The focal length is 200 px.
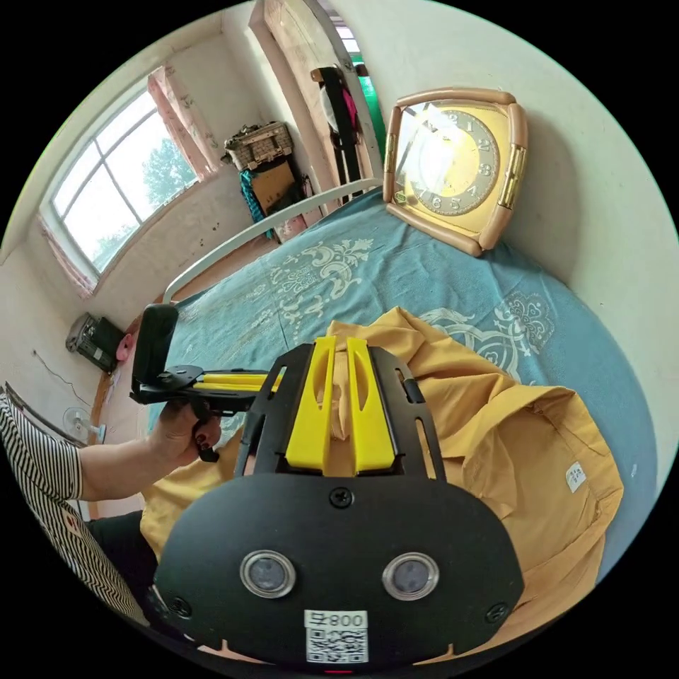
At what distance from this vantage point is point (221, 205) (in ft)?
6.579

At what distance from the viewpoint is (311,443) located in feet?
0.209

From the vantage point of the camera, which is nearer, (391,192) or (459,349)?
(459,349)

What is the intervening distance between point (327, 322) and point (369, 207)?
502 millimetres

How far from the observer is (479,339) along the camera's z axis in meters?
0.261

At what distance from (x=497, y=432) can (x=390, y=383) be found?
208mm

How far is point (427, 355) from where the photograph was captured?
0.845 ft

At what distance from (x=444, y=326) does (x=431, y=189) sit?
399mm

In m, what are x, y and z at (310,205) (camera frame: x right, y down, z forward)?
(-0.087, -0.441, 0.537)

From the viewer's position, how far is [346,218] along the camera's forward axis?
0.585 m

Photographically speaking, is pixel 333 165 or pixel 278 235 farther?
pixel 278 235

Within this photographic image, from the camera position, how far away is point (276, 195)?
1.665 meters

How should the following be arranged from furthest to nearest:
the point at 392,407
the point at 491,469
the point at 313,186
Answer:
the point at 313,186
the point at 491,469
the point at 392,407

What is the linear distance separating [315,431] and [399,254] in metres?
0.447

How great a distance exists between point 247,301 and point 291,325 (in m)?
0.185

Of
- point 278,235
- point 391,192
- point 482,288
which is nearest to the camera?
point 482,288

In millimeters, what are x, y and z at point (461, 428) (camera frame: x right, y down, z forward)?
(153, 104, 206)

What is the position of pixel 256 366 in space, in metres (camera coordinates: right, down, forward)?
(-0.150, 0.040, 0.346)

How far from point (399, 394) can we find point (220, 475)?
31.2cm

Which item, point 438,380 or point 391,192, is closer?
point 438,380

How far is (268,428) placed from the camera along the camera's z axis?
2.64 inches

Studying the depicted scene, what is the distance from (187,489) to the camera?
22.3 cm

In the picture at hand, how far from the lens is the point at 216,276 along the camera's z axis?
7.055 feet
